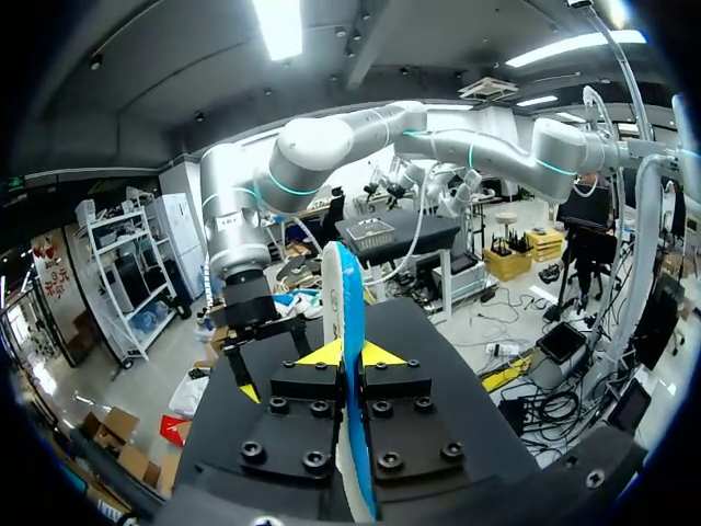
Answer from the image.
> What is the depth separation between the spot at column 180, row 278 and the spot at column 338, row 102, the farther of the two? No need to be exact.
0.7 m
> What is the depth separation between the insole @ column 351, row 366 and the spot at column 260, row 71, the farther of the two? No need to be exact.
2.5 m
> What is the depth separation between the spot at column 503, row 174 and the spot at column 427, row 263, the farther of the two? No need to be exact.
1.7 m
